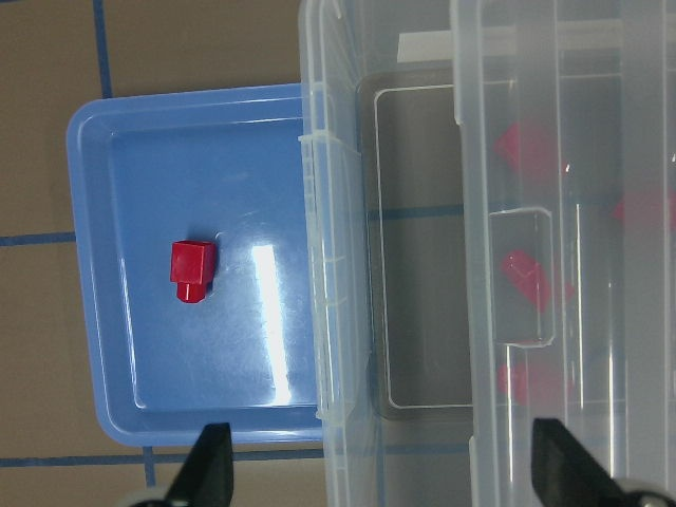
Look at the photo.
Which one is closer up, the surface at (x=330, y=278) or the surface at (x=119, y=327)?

The surface at (x=330, y=278).

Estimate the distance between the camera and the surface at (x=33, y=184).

19.4 inches.

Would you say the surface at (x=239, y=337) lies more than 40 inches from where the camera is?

No.

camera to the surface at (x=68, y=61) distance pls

18.8 inches.

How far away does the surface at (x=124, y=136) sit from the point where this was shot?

18.9 inches.

